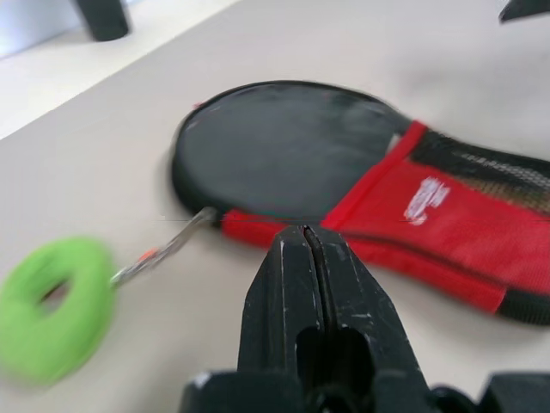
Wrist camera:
The point at [366, 198] lies at roughly 19.8 cm from the camera.
Along the depth axis, the point at [442, 280] lies beyond the point at [297, 263] by 9.4 cm.
The range from the camera to the point at [355, 196] is 19.9 cm.
Looking through the camera, the point at [313, 254] is about 7.6 cm away.
In this photo, of the point at [305, 243] and the point at [412, 157], the more distant one is the point at [412, 157].
Between the point at [297, 263] and the point at [305, 243], the distance is 0.9 cm.
